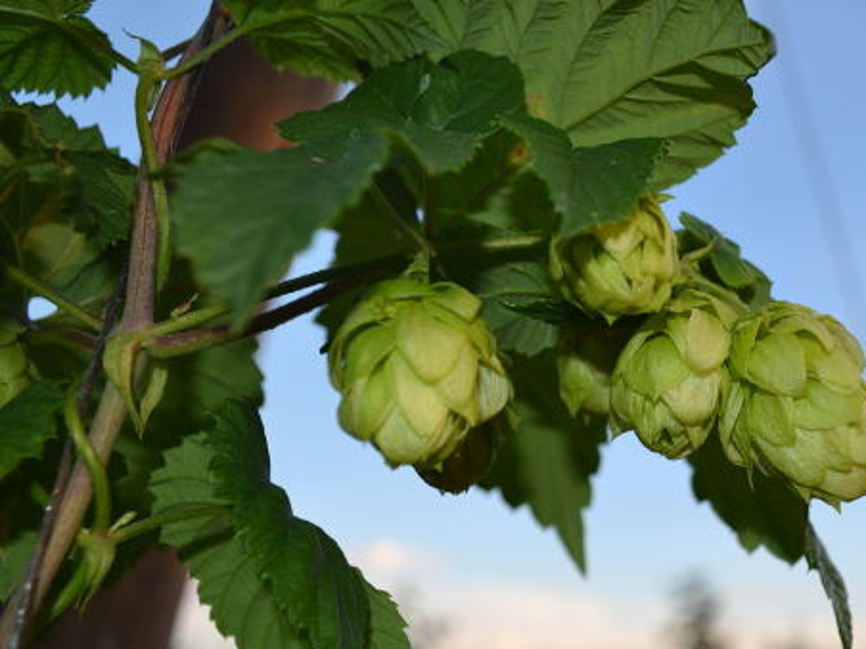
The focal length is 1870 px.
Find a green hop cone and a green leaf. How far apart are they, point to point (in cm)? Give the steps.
Green hop cone: at (801, 404), depth ≈ 33.8 cm
Green leaf: at (608, 46), depth ≈ 35.8 cm
Difference across the image ≈ 7.7 cm
Depth difference = 35.8 − 33.8 = 2.0 cm
Straight-line distance = √(difference across the image² + depth difference²) = √(7.7² + 2.0²) = 8.0 cm
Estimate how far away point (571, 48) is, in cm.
35.7
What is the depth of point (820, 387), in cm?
34.2
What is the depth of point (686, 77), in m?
0.36
